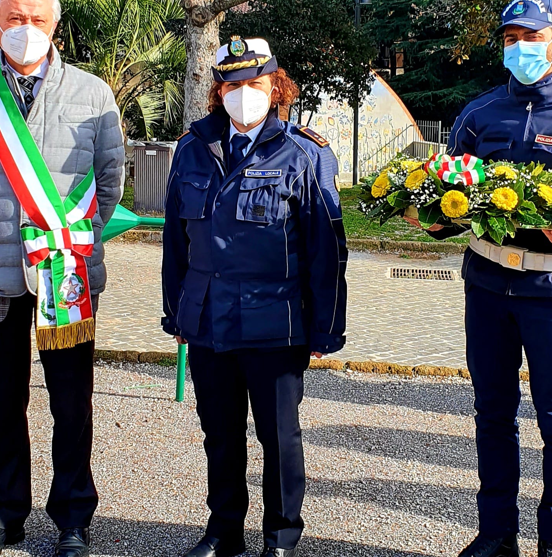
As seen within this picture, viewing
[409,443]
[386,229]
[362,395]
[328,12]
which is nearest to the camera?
[409,443]

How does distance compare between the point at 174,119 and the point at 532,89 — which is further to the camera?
the point at 174,119

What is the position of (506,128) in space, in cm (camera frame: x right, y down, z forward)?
(92, -60, 358)

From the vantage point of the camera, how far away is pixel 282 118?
3739 millimetres

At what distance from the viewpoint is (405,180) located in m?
3.56

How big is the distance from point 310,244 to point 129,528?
161 cm

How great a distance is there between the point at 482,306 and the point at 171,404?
296cm

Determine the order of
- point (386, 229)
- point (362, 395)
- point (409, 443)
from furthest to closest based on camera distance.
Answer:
point (386, 229)
point (362, 395)
point (409, 443)

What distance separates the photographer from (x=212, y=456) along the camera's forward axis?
3.80m

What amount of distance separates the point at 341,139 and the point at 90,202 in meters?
22.3

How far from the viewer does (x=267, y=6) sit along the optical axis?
2064 cm

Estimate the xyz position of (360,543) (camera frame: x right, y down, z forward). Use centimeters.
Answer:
(37, 117, 398)

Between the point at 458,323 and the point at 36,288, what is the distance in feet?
18.4

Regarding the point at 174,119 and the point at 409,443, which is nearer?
the point at 409,443

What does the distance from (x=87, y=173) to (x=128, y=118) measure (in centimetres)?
1738

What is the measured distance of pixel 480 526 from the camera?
376cm

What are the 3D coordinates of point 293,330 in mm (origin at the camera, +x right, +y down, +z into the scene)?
(68, 207, 3564)

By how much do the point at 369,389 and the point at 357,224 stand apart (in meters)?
8.88

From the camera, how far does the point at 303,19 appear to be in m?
19.9

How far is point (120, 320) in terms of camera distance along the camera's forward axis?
27.6 feet

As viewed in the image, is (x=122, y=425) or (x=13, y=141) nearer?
(x=13, y=141)

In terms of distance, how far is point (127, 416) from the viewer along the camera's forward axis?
18.9ft

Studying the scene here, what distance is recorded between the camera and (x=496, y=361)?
3.62 metres
